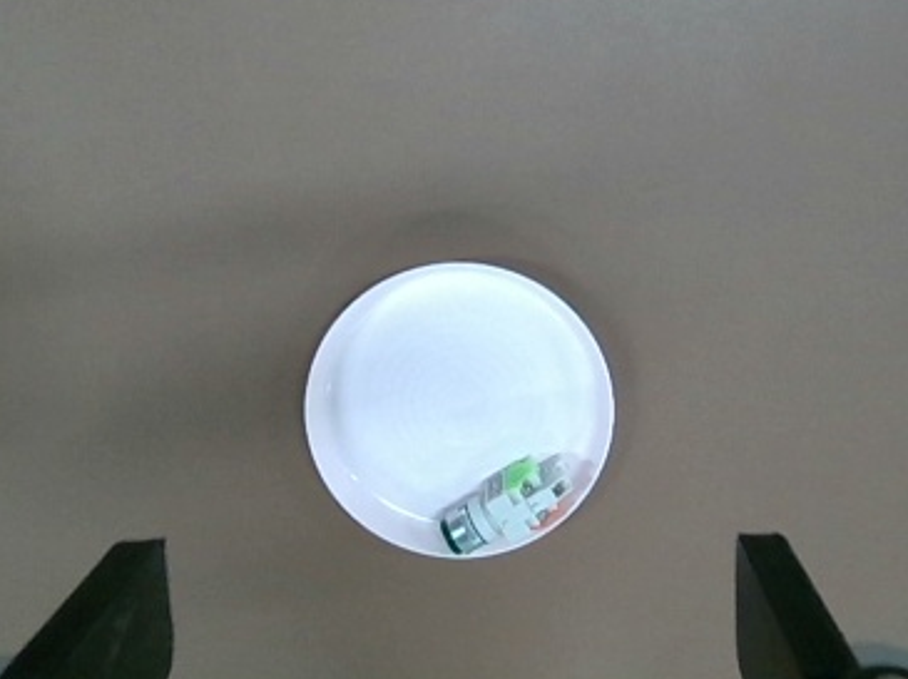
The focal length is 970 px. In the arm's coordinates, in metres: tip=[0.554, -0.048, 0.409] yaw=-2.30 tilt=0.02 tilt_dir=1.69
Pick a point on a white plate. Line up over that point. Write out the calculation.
White plate: pixel (456, 369)
Spot straight below the gripper: (498, 217)
Error right in the picture: about -0.026 m
Error up in the picture: about -0.092 m
Picture right, in the arm's axes = (cos(yaw), sin(yaw)) = (cos(-2.30), sin(-2.30)) = (-0.666, -0.746)
Picture up, in the arm's axes = (-sin(yaw), cos(yaw)) = (0.746, -0.666)
Move = error right * picture right + error up * picture up = -0.026 * (-0.666, -0.746) + (-0.092) * (0.746, -0.666) = (-0.051, 0.081) m
New position = tip + move = (0.554, -0.048) + (-0.051, 0.081) = (0.503, 0.033) m
Length of the move = sqrt((-0.051)^2 + 0.081^2) = 0.096 m
Already lined up (within 0.02 m)? 0.096 >= 0.02, so no
